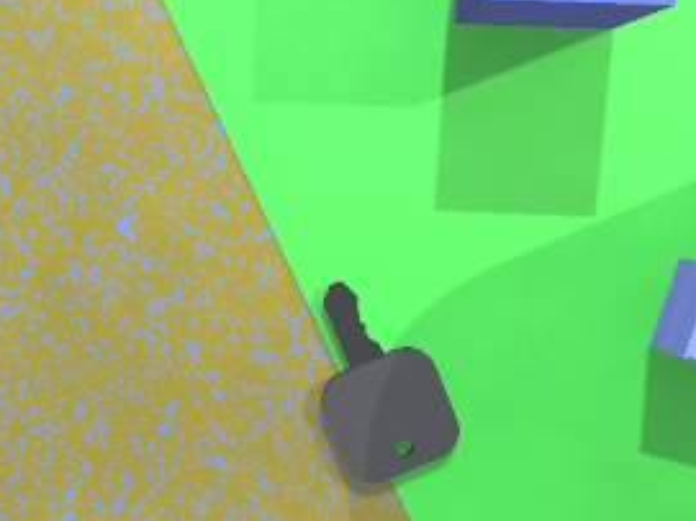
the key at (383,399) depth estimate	253 millimeters
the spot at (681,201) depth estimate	260 millimeters
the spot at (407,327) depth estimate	255 millimeters
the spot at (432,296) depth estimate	255 millimeters
